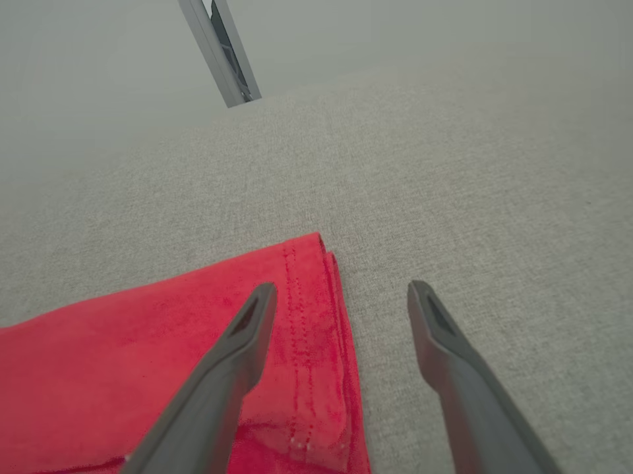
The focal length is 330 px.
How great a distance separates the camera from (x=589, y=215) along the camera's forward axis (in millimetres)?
145

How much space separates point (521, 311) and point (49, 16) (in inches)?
29.54

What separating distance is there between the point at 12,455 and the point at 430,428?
0.148 meters

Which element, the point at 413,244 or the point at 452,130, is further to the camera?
the point at 452,130

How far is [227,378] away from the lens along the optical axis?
0.070m

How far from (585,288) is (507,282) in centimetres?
3.0

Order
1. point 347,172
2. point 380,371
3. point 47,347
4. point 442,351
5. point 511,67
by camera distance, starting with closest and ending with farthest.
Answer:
1. point 442,351
2. point 380,371
3. point 47,347
4. point 347,172
5. point 511,67

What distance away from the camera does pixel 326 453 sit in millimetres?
92

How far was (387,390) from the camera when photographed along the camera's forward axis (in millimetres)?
106

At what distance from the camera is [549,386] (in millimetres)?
96

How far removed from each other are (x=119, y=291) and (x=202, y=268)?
0.049 metres

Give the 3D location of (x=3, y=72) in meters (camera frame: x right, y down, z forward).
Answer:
(-0.527, -0.277, 0.576)

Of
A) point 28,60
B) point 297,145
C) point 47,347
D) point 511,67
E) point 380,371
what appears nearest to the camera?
point 380,371

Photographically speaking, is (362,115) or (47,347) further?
(362,115)

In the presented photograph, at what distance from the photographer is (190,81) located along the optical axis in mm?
623

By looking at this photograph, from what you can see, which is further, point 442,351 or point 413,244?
point 413,244

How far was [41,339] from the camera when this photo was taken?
14.8 centimetres

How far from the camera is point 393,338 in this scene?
11.9 centimetres

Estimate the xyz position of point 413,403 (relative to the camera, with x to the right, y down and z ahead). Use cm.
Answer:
(3.2, 5.5, 10.1)

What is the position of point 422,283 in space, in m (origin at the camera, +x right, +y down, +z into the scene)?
(0.033, 0.015, 0.099)

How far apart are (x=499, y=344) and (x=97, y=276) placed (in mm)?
200

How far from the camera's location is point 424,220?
0.162m

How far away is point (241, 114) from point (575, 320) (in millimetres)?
306
